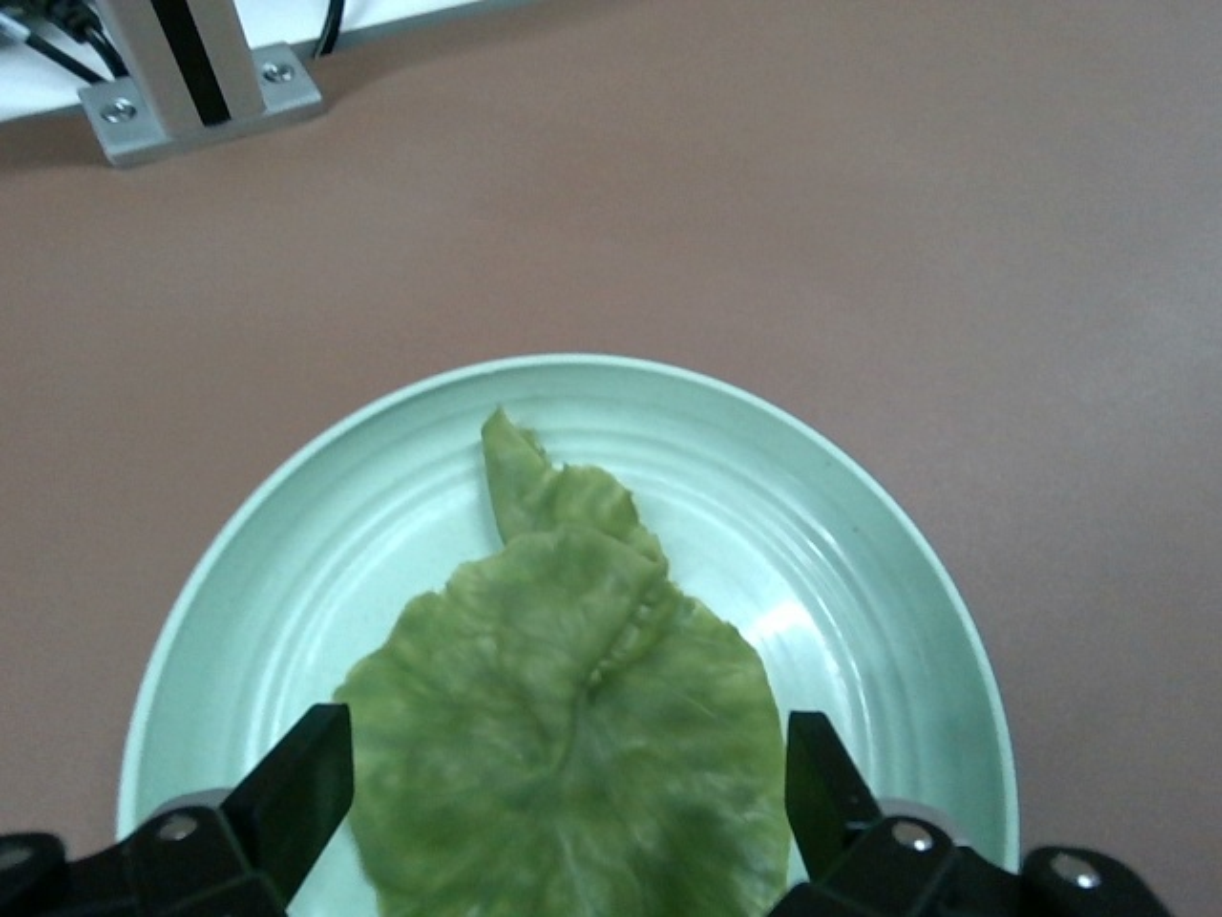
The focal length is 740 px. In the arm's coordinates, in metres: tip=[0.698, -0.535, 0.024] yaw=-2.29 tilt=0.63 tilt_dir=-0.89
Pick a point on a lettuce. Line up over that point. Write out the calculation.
Lettuce: at (575, 726)
Going straight down, the gripper lands at: (567, 756)
Offset right in the picture ≈ 0.001 m
Offset up in the picture ≈ 0.006 m
Picture right, in the arm's axes = (cos(yaw), sin(yaw)) = (cos(-2.29), sin(-2.29)) = (-0.659, -0.752)
Picture up, in the arm's axes = (-sin(yaw), cos(yaw)) = (0.752, -0.659)
Move = offset right × picture right + offset up × picture up = 0.001 × (-0.659, -0.752) + 0.006 × (0.752, -0.659) = (0.004, -0.005) m
Goal = tip + move = (0.698, -0.535) + (0.004, -0.005) = (0.702, -0.540) m
Distance to move = √(0.004² + (-0.005)²) = 0.006 m
Already lined up (within 0.02 m)? 0.006 < 0.02, so yes
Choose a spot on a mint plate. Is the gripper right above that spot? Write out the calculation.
Mint plate: at (860, 518)
Going straight down, the gripper lands at: (567, 756)
Offset right in the picture ≈ 0.080 m
Offset up in the picture ≈ 0.061 m
Picture right, in the arm's axes = (cos(yaw), sin(yaw)) = (cos(-2.29), sin(-2.29)) = (-0.659, -0.752)
Picture up, in the arm's axes = (-sin(yaw), cos(yaw)) = (0.752, -0.659)
Move = offset right × picture right + offset up × picture up = 0.080 × (-0.659, -0.752) + 0.061 × (0.752, -0.659) = (-0.007, -0.100) m
Goal = tip + move = (0.698, -0.535) + (-0.007, -0.100) = (0.691, -0.635) m
Distance to move = √((-0.007)² + (-0.100)²) = 0.100 m
Lined up (within 0.02 m)? 0.100 ≥ 0.02, so no
